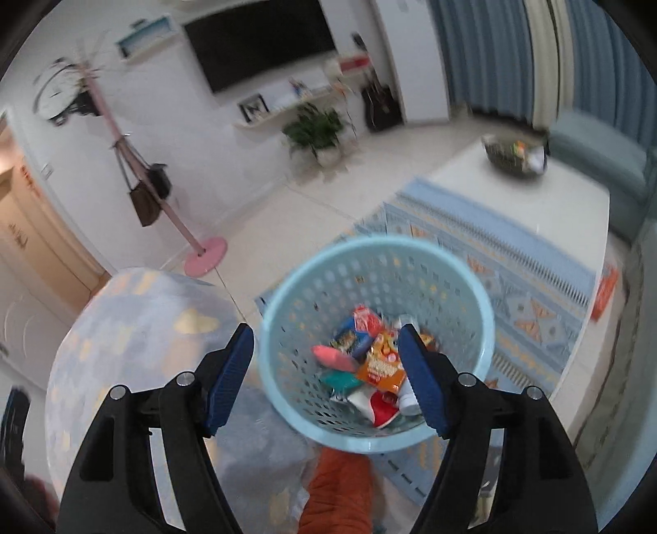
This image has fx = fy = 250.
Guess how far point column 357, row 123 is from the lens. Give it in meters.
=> 2.035 meters
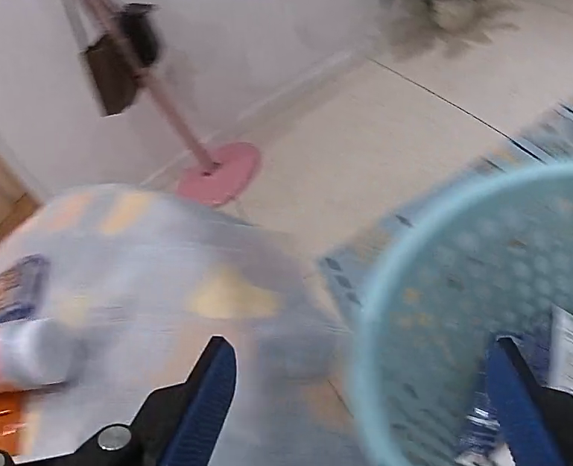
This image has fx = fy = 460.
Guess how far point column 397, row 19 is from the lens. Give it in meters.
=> 1.802 meters
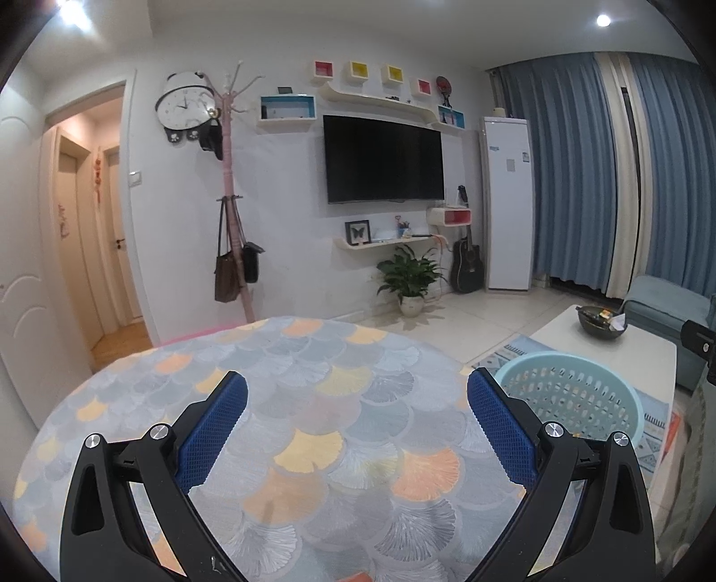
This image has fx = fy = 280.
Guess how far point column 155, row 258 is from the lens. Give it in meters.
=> 1.309 meters
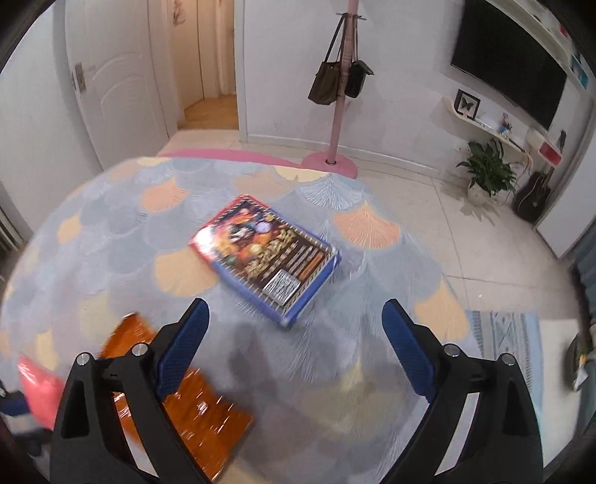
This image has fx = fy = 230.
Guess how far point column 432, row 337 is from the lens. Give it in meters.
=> 0.075 meters
